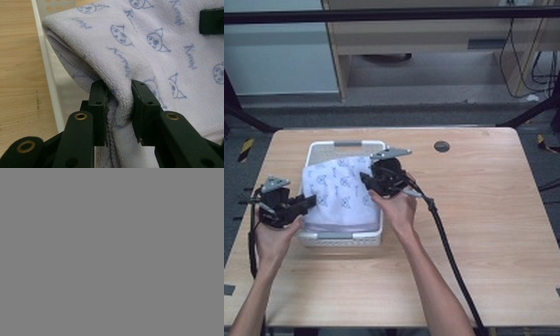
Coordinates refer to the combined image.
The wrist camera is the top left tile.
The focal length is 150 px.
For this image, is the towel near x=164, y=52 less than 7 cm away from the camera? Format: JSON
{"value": false}
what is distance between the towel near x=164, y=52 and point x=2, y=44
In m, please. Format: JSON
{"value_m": 0.249}
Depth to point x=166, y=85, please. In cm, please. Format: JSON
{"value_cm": 14.8}
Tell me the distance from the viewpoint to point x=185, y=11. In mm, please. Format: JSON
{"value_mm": 170}
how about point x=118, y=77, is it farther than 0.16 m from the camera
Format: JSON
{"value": false}
